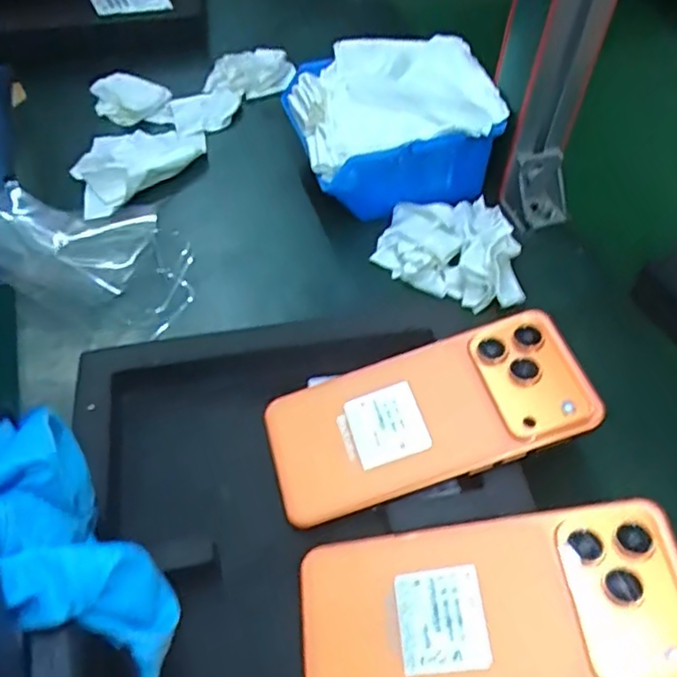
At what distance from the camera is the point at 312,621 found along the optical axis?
292 mm

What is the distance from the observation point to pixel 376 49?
469 millimetres

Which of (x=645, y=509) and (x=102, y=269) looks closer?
(x=645, y=509)

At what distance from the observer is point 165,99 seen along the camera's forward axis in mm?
547

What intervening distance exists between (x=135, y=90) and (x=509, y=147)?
318mm

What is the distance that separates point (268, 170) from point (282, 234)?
56 mm

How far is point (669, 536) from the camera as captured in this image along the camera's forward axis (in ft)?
0.90

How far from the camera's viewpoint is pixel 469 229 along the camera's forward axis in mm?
452

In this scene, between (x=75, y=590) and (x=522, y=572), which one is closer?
(x=75, y=590)

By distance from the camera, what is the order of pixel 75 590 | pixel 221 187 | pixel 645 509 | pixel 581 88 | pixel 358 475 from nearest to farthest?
pixel 75 590 < pixel 645 509 < pixel 358 475 < pixel 581 88 < pixel 221 187

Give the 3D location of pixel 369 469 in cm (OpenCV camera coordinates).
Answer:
(1.6, 6.6, 32.7)

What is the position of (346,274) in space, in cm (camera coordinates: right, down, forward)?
(0.5, -4.6, 46.6)

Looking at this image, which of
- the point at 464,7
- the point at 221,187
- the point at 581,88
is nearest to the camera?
the point at 581,88

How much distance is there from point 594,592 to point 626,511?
0.04 m

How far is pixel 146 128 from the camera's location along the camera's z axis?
21.40 inches

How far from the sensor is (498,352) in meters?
0.34

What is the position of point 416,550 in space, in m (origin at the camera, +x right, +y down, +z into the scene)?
(0.036, 0.098, 0.300)

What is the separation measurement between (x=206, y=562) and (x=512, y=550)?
139 mm

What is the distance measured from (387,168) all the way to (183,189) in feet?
0.56

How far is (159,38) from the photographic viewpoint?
0.66 m

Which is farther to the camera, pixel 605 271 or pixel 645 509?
pixel 605 271

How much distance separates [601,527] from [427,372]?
11.4 centimetres

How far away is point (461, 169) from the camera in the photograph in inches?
17.84
